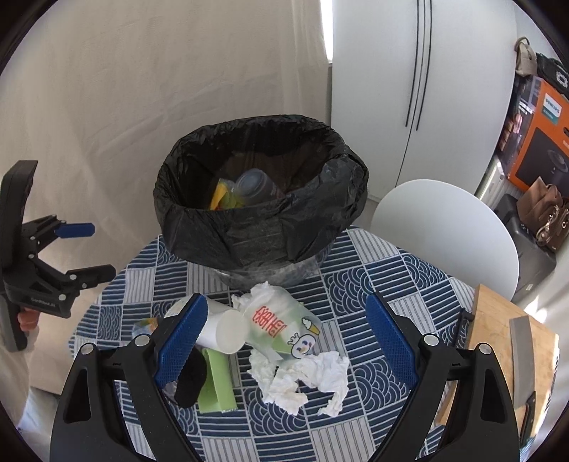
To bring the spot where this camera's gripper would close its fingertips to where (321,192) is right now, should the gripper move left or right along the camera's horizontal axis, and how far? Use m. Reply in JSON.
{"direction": "right", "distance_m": 0.030}

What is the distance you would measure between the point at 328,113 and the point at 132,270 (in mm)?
1293

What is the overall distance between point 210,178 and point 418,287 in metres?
0.39

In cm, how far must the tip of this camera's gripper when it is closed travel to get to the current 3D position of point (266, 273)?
12.1

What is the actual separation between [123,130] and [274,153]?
39.4 centimetres

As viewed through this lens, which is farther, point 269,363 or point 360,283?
point 360,283

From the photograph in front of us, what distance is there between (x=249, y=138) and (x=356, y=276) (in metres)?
0.29

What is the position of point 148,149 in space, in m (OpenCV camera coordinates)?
(-0.359, -0.232, 0.470)

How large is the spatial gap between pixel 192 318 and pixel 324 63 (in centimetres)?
128.6

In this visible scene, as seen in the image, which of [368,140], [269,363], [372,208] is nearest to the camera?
[269,363]

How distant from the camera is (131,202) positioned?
49.1cm

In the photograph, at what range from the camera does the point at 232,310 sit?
0.751ft

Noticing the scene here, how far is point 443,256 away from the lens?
406mm

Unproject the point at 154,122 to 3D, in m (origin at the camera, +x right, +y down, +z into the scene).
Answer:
(-0.338, -0.300, 0.445)

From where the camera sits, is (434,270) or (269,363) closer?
(269,363)

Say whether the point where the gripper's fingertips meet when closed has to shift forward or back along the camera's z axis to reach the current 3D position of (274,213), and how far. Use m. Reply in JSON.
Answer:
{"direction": "forward", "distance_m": 0.043}

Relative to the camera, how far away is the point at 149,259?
381mm

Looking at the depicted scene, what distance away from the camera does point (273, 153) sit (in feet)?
1.19

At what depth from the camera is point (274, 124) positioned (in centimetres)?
32.3

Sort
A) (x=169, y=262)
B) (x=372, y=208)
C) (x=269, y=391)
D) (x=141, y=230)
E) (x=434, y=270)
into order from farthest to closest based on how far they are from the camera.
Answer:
(x=372, y=208)
(x=141, y=230)
(x=169, y=262)
(x=434, y=270)
(x=269, y=391)

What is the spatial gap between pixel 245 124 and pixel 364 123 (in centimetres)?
105.3

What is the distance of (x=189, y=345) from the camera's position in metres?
0.09

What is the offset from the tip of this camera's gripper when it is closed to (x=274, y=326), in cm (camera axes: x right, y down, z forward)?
(-0.9, 4.8, 6.2)

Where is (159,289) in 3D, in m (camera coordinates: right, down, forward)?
(-0.221, 0.095, 0.337)

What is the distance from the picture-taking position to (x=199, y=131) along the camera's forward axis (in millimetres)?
297

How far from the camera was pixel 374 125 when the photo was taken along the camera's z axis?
1068 millimetres

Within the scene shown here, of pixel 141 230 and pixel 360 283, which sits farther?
pixel 141 230
